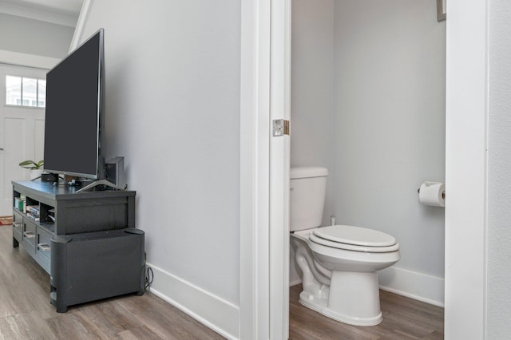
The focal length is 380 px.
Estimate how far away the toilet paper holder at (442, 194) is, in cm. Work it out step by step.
Edge pixels: (417, 189), (445, 194)
Physical size ≈ 14.8 cm
Size in the image = √((445 - 417)² + (194 - 189)²) = 28 px
Distance from the camera = focal length · physical size / size in the image = 380 · 14.8 / 28 = 200.9 cm
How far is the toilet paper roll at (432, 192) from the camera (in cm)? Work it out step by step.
Edge pixels: (417, 193), (445, 193)
Physical size ≈ 13.9 cm
Size in the image = 445 - 417 = 28 px
Distance from the camera = focal length · physical size / size in the image = 380 · 13.9 / 28 = 188.6 cm
